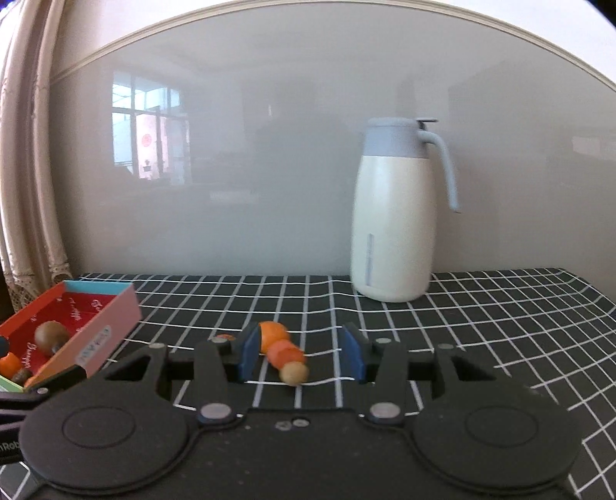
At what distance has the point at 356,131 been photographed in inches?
17.26

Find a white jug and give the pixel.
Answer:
(392, 227)

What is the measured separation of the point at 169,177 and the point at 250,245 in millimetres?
206

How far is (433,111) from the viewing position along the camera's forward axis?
0.41 m

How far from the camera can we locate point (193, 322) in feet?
1.21

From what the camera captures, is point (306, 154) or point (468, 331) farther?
point (306, 154)

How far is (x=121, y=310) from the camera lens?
317mm

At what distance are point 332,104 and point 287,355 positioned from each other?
392 millimetres

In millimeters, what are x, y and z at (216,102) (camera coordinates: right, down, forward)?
(-152, -282, 437)

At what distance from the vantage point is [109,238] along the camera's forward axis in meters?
0.54

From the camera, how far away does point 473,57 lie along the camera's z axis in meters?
0.36

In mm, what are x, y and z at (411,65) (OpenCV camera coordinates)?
(191, -344, 389)

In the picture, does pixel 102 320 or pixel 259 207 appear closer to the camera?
pixel 102 320

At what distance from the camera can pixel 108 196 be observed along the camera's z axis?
507 mm

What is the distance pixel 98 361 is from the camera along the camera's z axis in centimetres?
25.7

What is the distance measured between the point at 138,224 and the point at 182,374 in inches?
21.39

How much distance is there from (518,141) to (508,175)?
78mm

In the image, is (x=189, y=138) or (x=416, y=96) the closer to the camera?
(x=416, y=96)

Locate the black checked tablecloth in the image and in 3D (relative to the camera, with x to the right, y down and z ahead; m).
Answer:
[500,307], at (0.303, 0.070, 0.359)
